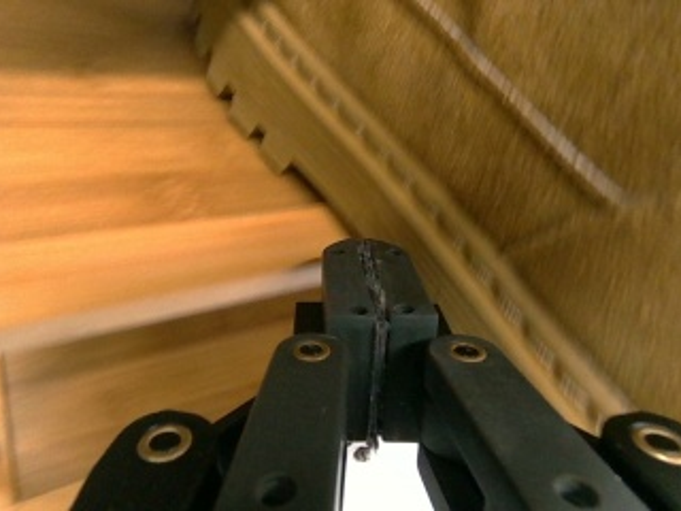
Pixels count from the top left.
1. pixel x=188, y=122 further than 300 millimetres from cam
No
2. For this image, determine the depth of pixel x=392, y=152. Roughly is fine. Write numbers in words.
One hundred thirty millimetres
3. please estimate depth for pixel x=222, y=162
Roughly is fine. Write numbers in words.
One hundred thirty-five millimetres
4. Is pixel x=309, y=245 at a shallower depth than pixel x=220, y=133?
Yes
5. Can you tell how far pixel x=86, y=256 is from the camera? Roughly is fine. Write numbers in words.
Ninety-four millimetres
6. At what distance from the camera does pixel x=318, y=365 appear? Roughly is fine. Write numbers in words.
Sixty-eight millimetres
